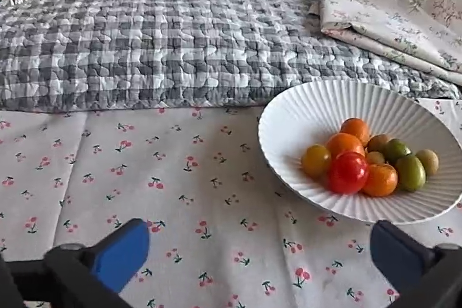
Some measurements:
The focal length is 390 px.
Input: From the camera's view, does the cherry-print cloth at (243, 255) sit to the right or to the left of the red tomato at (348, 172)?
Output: left
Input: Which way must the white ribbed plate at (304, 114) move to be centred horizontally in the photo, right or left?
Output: left
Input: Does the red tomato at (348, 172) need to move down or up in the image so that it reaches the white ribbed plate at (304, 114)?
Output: up
